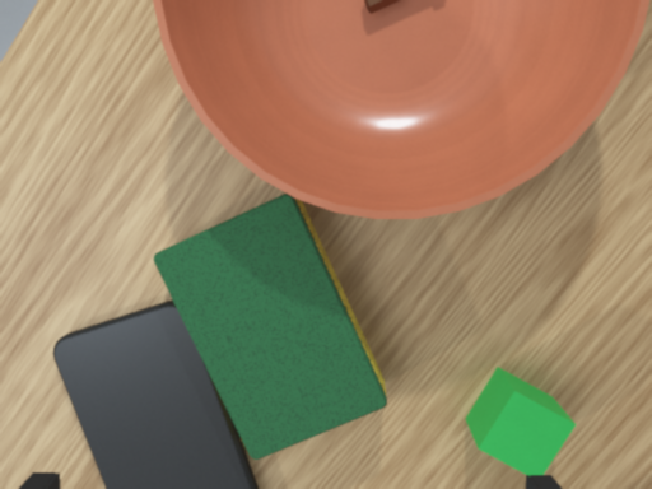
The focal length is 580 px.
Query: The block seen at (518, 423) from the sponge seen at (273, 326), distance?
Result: The Euclidean distance from the block seen at (518, 423) to the sponge seen at (273, 326) measures 11.2 cm.
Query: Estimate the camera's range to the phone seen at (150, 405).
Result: The range from the camera to the phone seen at (150, 405) is 27.5 cm.
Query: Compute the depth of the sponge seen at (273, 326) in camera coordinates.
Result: The range from the camera to the sponge seen at (273, 326) is 24.8 cm.
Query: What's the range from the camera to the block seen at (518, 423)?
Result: The distance between the lens and the block seen at (518, 423) is 24.5 cm.
